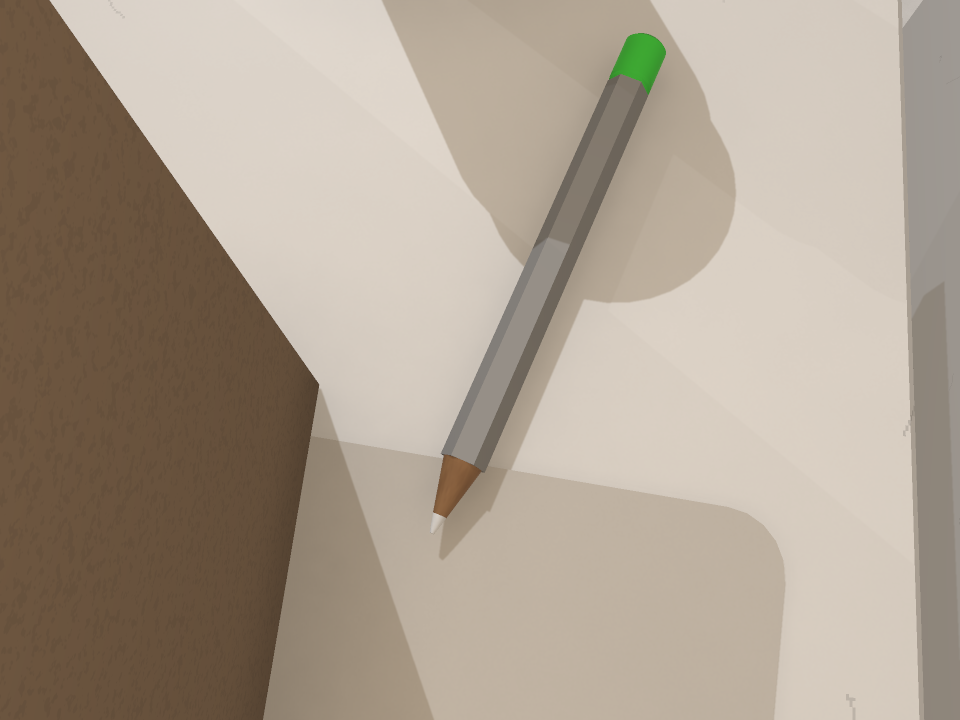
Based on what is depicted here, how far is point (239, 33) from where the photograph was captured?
0.252 meters

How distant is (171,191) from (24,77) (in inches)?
1.45

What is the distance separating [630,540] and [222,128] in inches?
5.72

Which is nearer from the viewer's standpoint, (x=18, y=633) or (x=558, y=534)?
(x=18, y=633)

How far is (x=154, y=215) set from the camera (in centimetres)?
11.3

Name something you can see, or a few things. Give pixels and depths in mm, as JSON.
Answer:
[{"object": "pencil", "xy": [546, 273], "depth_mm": 223}]

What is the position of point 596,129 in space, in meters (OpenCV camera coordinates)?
(0.029, -0.056, 0.232)

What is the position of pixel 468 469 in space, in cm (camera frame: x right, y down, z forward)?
(-0.3, 2.4, 21.2)

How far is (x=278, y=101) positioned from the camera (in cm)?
24.6

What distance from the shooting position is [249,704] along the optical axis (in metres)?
0.193

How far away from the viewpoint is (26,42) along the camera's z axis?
81 millimetres

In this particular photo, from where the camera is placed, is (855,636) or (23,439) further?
(855,636)

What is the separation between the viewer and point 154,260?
11.5 cm

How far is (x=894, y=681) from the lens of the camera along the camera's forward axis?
0.210m

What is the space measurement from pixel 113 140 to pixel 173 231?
0.021 meters

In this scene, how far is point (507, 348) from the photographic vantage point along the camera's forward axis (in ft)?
0.715

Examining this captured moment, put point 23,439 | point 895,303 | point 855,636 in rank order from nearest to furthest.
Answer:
point 23,439 → point 855,636 → point 895,303

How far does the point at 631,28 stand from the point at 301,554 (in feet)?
0.523
